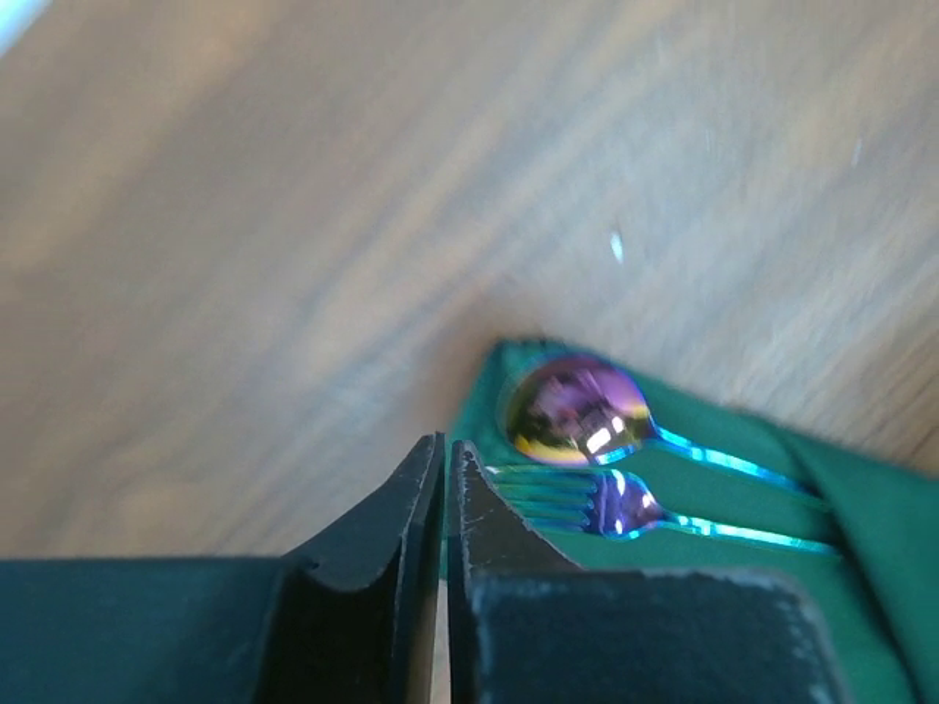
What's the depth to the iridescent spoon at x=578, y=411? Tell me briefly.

Approximately 0.168 metres.

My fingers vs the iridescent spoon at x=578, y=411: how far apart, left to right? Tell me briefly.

0.038 metres right, more or less.

